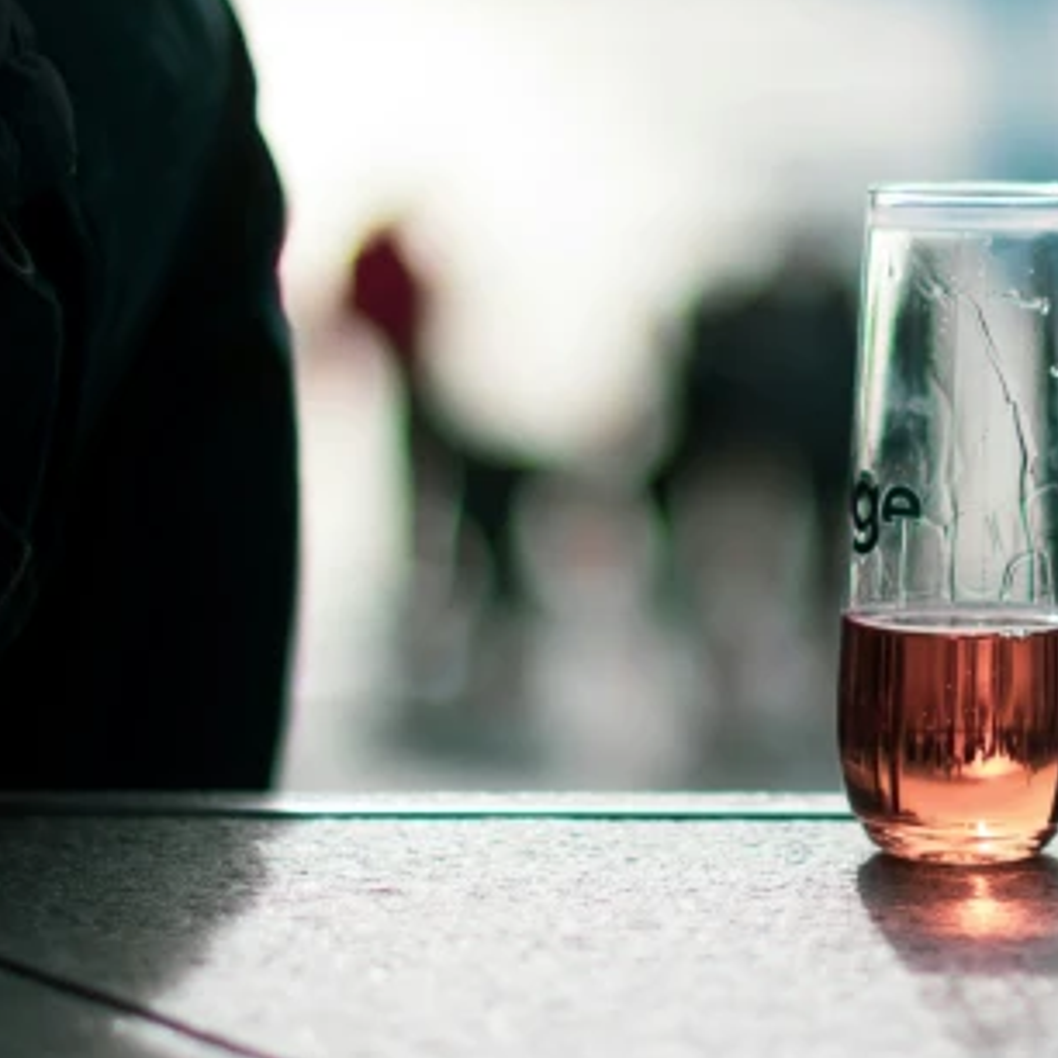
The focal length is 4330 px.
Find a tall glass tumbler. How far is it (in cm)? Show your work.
Location: (966, 523)
Edge pixels: (966, 862), (973, 184)
Apparent size = sqrt((973 - 966)^2 + (862 - 184)^2) = 678 px
Real size ≈ 14.2 cm
Distance = focal length * real size / apparent size = 4330 * 14.2 / 678 = 90.7 cm
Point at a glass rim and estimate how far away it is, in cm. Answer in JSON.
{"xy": [976, 205], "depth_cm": 91.5}
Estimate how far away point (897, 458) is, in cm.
91.2
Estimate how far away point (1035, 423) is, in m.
0.911
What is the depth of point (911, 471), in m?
0.912
